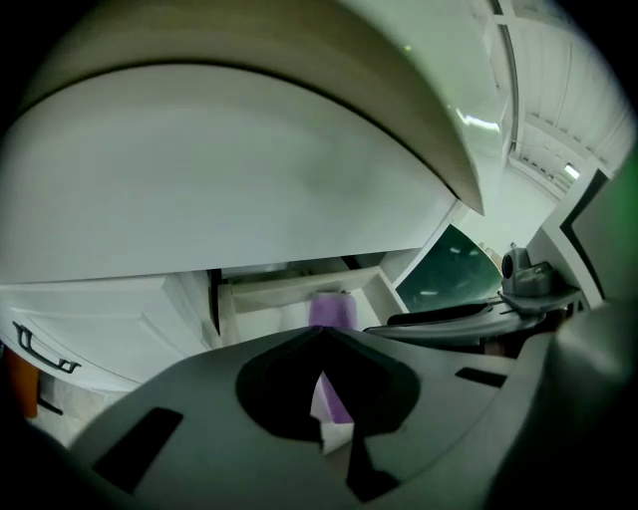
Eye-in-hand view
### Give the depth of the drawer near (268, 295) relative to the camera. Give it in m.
0.167 m

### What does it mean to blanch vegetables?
Boil them briefly, then cool them in ice water.

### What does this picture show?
A wide-angle view from a gripper shows a purple item in an open white drawer below a pale countertop.

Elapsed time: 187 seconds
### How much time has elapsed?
187 seconds

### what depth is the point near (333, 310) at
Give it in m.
0.195 m

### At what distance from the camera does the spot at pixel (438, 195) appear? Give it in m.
0.125 m

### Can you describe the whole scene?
The camera looks past a grey and black gripper at white cabinetry with an open drawer that has something purple in it. A white panel with a dark handle is on the left, and a dark green surface is on the right. A white ceiling or wall structure with a bright light is visible in the upper right.

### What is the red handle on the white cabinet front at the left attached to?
The handle is black, not red; it's on a white panel.

